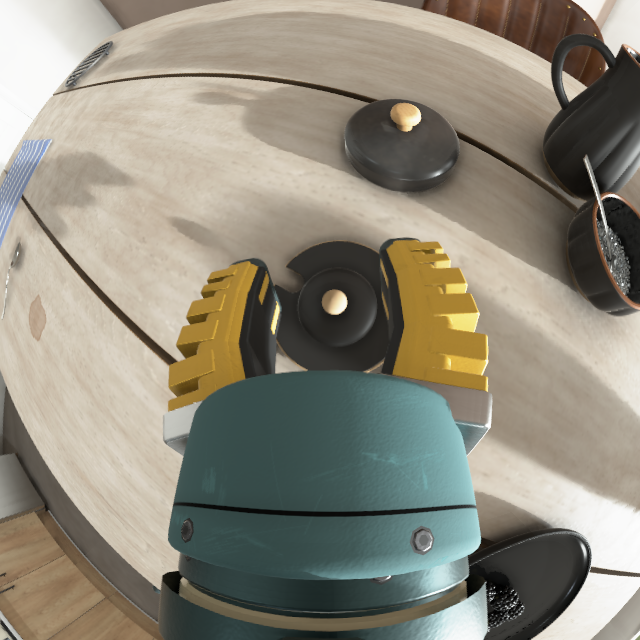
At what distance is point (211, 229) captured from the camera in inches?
8.21

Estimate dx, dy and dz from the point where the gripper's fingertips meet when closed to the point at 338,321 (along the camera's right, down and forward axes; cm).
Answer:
(0.8, 1.3, 5.3)

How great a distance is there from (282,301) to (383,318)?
0.216 feet

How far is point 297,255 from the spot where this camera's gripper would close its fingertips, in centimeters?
7.8

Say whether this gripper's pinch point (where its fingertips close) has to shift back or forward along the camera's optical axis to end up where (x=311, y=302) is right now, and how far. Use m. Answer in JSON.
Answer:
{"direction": "forward", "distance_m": 0.058}

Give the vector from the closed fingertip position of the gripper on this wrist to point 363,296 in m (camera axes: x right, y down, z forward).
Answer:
(0.024, -0.003, 0.054)

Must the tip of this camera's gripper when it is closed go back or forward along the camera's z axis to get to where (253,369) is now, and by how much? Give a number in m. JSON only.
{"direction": "back", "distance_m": 0.042}

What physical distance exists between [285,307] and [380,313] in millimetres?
61

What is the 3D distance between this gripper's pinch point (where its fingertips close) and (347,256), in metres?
0.07

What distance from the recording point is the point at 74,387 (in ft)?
0.72

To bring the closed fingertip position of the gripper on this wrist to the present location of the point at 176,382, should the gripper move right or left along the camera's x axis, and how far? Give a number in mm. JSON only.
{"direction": "left", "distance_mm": 43}

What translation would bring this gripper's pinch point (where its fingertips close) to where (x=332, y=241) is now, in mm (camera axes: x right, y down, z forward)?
(6, -41, 67)

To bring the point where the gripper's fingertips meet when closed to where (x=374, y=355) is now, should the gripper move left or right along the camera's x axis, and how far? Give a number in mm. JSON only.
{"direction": "right", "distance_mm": 31}

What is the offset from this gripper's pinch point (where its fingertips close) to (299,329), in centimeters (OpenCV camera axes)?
(-1.6, 1.8, 6.3)

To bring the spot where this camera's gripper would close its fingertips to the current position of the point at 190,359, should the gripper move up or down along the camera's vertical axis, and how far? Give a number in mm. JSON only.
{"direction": "down", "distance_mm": 23}

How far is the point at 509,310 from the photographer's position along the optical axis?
168 mm

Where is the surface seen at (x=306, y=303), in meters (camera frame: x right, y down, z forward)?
(-0.008, -0.010, 0.177)

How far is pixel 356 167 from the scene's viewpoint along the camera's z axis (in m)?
0.19

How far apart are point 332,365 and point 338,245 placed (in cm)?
7.8

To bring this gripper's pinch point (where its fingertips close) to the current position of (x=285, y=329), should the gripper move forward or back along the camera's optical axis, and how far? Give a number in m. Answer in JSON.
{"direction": "forward", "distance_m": 0.065}
